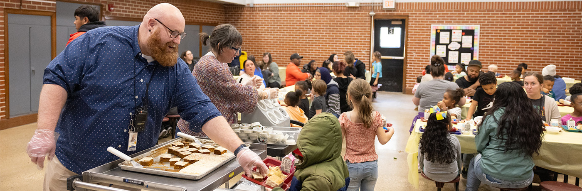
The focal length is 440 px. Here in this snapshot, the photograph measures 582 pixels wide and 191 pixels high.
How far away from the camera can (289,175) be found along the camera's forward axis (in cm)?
236

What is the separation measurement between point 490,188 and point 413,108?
18.7 ft

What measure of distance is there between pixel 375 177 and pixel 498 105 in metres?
1.27

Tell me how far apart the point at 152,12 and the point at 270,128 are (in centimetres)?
133

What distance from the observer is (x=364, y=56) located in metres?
13.2

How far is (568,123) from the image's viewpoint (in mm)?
4473

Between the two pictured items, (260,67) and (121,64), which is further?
(260,67)

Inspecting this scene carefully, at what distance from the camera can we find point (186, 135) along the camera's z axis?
2541mm

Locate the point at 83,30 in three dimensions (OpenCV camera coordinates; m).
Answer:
(-2.04, -0.64, 4.32)

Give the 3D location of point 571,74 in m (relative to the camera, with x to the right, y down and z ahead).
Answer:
(7.54, -0.56, 11.80)

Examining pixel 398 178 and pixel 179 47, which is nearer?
pixel 398 178

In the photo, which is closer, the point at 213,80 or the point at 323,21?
the point at 213,80

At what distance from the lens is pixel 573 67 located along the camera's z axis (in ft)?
38.6

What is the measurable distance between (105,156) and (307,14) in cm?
1189

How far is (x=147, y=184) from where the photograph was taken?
1.84 meters

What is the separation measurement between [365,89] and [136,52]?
197cm

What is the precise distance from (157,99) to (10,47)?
6981 millimetres

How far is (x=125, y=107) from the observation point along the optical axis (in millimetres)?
2057

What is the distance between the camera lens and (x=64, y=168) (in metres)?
2.17

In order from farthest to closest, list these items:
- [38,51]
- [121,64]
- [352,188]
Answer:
[38,51] > [352,188] > [121,64]

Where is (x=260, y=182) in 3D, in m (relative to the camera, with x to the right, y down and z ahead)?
(-0.15, 0.43, 2.19)

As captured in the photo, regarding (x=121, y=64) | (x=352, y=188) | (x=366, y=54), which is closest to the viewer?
(x=121, y=64)

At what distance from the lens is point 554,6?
11.5 meters
